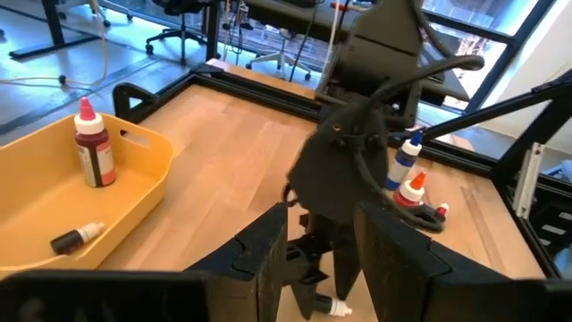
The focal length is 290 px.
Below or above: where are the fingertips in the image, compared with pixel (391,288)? above
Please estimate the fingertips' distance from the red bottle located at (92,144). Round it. approx. 34 centimeters
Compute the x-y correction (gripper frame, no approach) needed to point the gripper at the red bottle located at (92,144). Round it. 25 centimeters to the left and 4 centimeters down
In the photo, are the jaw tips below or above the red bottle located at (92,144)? below
